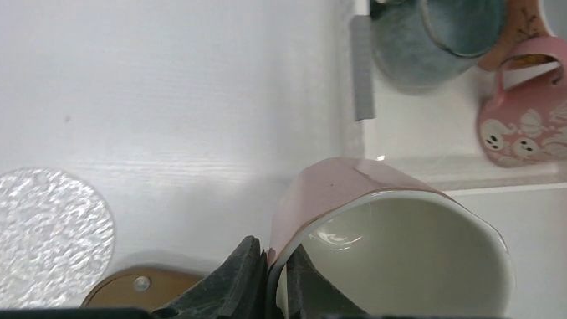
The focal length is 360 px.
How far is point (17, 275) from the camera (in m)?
0.301
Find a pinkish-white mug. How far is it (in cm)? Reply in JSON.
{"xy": [410, 254], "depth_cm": 17.1}
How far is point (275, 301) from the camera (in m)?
0.118
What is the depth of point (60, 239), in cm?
30.8
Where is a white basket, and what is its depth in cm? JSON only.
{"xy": [417, 135], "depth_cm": 37.8}
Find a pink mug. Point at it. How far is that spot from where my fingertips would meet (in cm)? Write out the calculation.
Where the fingertips would meet: at (276, 244), depth ≈ 14.9 cm
Pink mug: at (560, 118), depth ≈ 29.8 cm
Forward = object depth − fingertip depth = 29.8 − 14.9 = 14.9 cm
Right of the fingertips ≈ 23.1 cm
Down from the fingertips ≈ -8.8 cm
Distance = √(forward² + right² + down²) = √(14.9² + 23.1² + (-8.8)²) = 28.9 cm
